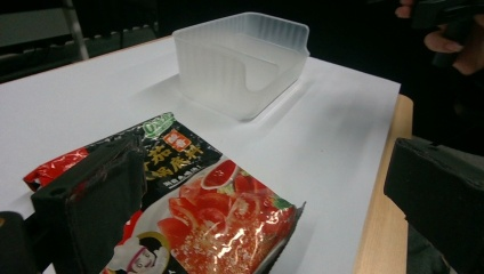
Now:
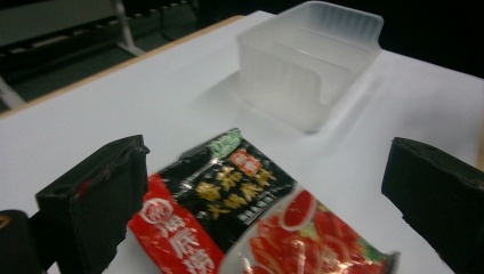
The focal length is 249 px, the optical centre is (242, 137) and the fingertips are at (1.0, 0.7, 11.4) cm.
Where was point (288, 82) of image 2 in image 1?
[219, 73]
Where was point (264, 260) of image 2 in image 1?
[180, 214]
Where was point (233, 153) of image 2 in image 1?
[165, 133]
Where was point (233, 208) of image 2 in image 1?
[158, 176]
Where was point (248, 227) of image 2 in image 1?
[170, 191]
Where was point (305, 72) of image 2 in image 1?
[232, 60]
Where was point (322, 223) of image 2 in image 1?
[240, 183]
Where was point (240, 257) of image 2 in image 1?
[157, 212]
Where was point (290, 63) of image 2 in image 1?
[218, 52]
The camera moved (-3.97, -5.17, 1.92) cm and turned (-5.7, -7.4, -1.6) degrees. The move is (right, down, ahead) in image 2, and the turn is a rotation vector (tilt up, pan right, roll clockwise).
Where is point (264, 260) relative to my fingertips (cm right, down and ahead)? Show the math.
Match in image 1: (180, 214)
Lens distortion: small
Corrected for the turn = (180, 214) rotated by (5.7, 7.4, 1.6) degrees = (213, 185)
Parallax in y = 185 - 260 = -75 px
Pixels from centre = 185 - 137 = 48 px
Depth = (focal length * move down - pixels from centre * move ahead) / parallax = (249 * (-5.17) - 48 * 1.92) / (-75) = (-1287.33 - 92.16) / (-75) = -1379.49 / (-75) = 18.4 cm
Right of the camera = (x - centre x) * depth / focal length = (264 - 242) * 18.4 / 249 = 1.6 cm
Down from the camera = (y - centre y) * depth / focal length = (260 - 137) * 18.4 / 249 = 9.1 cm
From the fingertips = (right, down, depth) - fingertips = (1.6, 9.1, 18.4) - (1.0, 0.7, 11.4) = (0.6, 8.4, 7.0) cm
Between the fingers? no
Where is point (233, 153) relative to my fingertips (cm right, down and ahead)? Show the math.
Match in image 1: (165, 133)
Lens distortion: small
Corrected for the turn = (165, 133) rotated by (5.7, 7.4, 1.6) degrees = (199, 107)
Parallax in y = 107 - 153 = -46 px
Pixels from centre = 107 - 137 = -30 px
Depth = (focal length * move down - pixels from centre * move ahead) / parallax = (249 * (-5.17) - (-30) * 1.92) / (-46) = (-1287.33 - (-57.6)) / (-46) = -1229.73 / (-46) = 26.7 cm
Right of the camera = (x - centre x) * depth / focal length = (233 - 242) * 26.7 / 249 = -1.0 cm
Down from the camera = (y - centre y) * depth / focal length = (153 - 137) * 26.7 / 249 = 1.7 cm
From the fingertips = (right, down, depth) - fingertips = (-1.0, 1.7, 26.7) - (1.0, 0.7, 11.4) = (-2.0, 1.0, 15.3) cm
Between the fingers? no
